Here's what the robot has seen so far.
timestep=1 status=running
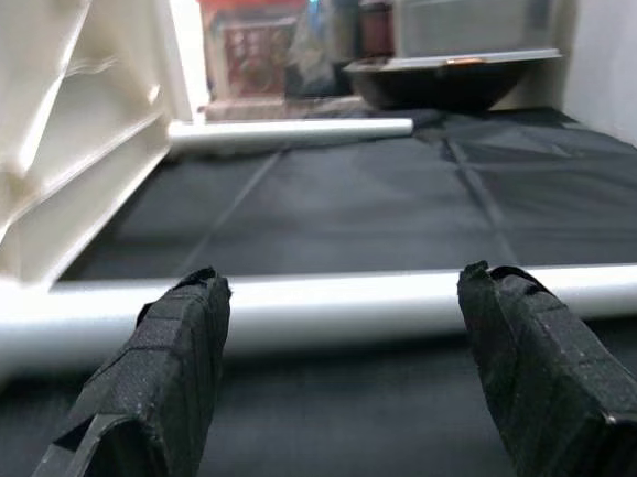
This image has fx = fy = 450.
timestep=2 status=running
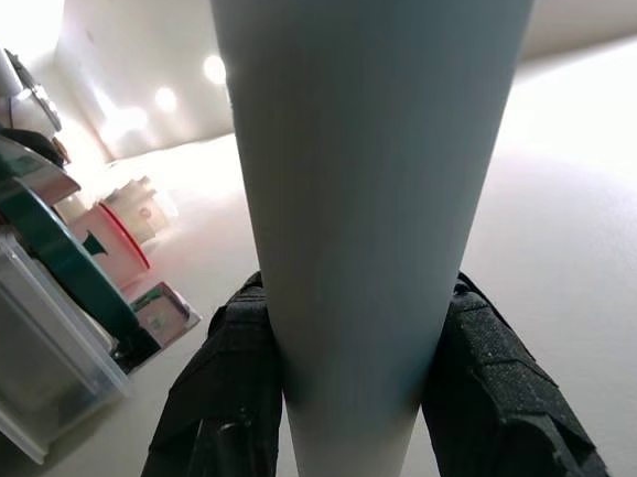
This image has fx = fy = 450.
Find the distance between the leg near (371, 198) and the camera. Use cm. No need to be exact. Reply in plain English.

In camera coordinates, the leg near (371, 198) has a depth of 5 cm.

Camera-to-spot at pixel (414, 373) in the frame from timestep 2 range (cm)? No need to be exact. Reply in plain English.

The spot at pixel (414, 373) in the frame from timestep 2 sits 7 cm from the camera.

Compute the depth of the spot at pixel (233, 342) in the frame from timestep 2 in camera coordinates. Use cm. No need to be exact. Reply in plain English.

Along the camera's viewing axis, the spot at pixel (233, 342) in the frame from timestep 2 is 7 cm out.

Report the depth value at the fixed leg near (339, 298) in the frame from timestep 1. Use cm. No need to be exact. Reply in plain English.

From where the picture was taken, the fixed leg near (339, 298) in the frame from timestep 1 is about 22 cm away.

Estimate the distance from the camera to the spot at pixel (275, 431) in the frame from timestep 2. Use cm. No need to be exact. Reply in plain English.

The distance from the camera to the spot at pixel (275, 431) in the frame from timestep 2 is 8 cm.

